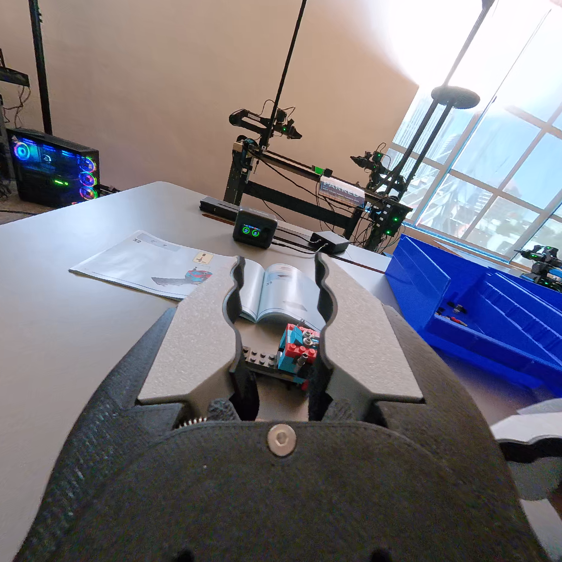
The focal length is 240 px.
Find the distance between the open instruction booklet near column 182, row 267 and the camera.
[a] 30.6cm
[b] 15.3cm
[a]
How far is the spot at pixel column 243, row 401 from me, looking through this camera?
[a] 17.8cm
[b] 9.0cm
[a]
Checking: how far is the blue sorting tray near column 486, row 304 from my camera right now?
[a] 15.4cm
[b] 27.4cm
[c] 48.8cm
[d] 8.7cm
[c]
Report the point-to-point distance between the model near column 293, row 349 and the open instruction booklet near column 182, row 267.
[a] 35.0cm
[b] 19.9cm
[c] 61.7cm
[b]
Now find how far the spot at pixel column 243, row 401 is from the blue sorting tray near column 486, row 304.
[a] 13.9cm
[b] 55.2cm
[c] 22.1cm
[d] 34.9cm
[b]
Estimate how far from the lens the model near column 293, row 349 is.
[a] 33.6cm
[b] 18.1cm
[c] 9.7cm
[b]
